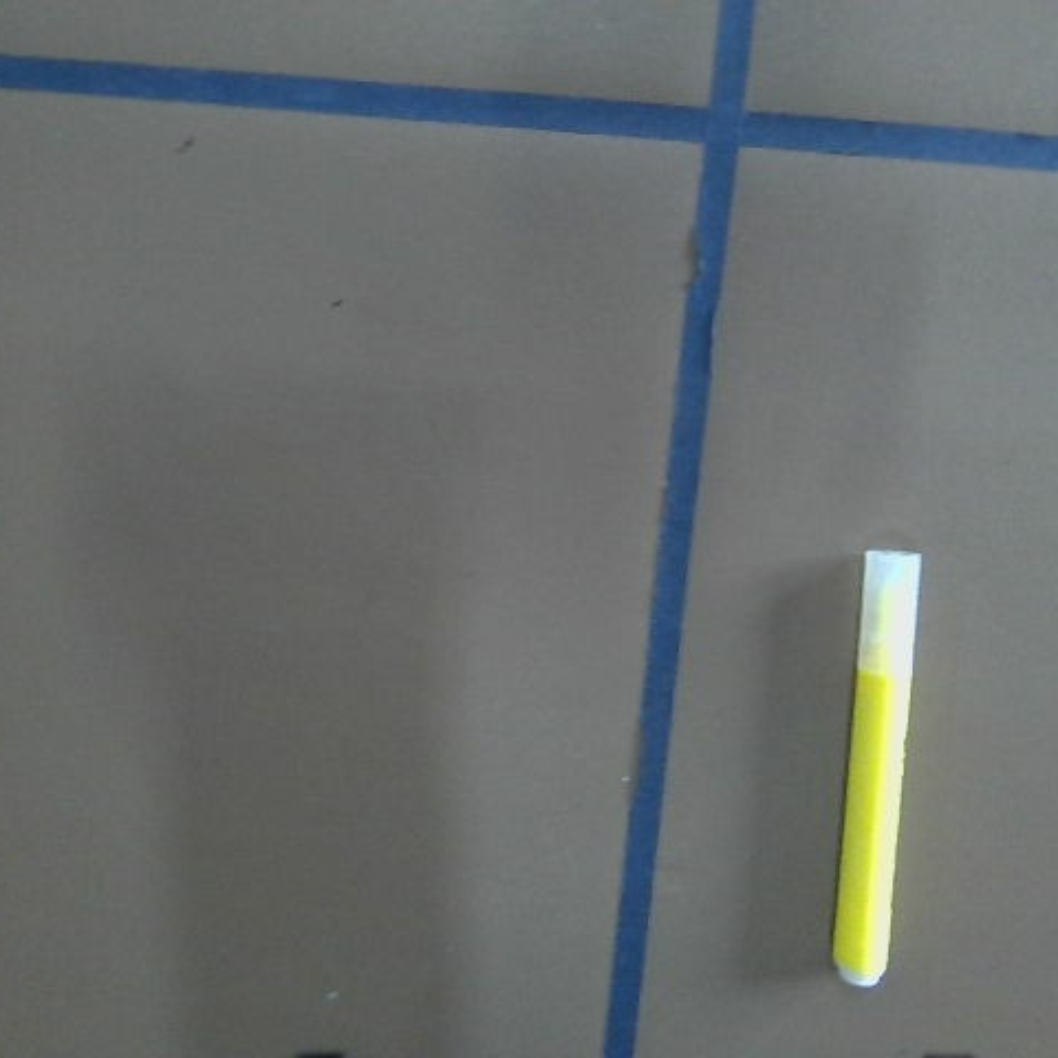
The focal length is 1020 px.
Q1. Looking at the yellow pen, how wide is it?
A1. Approximately 1.5 centimeters

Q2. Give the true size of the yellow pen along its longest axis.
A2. Approximately 13.4 centimeters

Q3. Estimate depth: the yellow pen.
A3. Approximately 30.4 centimeters

